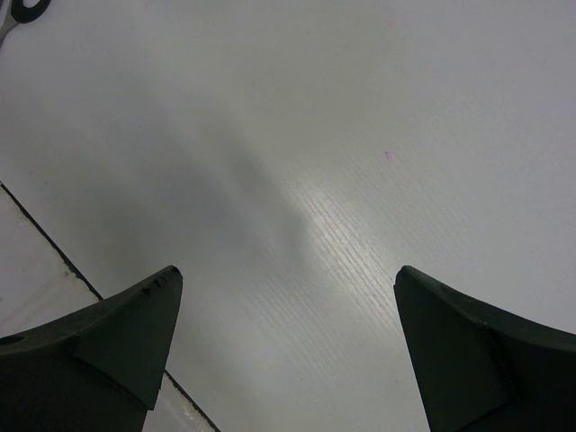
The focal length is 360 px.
### Is the scissor handle less than 20 cm from where the fingers end?
No

